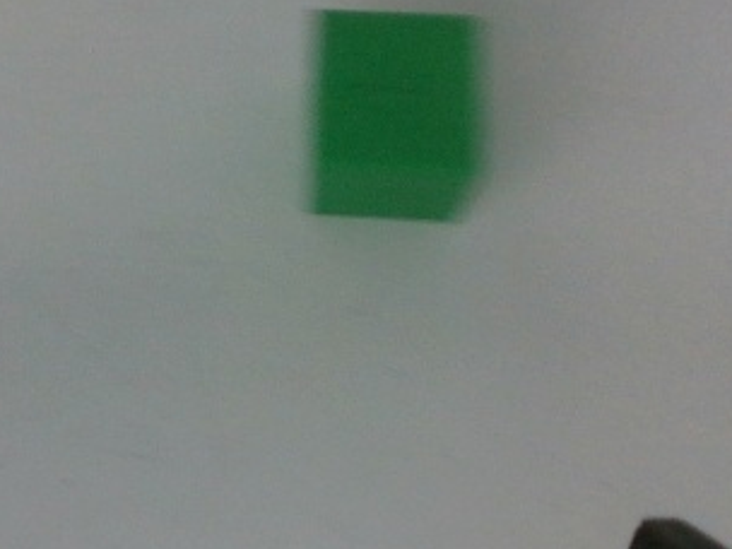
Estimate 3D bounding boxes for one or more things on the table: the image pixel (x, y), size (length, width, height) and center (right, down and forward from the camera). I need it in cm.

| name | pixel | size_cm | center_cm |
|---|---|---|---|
| green cube | [398, 114] | [5.5, 4.9, 4.5] | [0.7, -4.7, 35.2] |

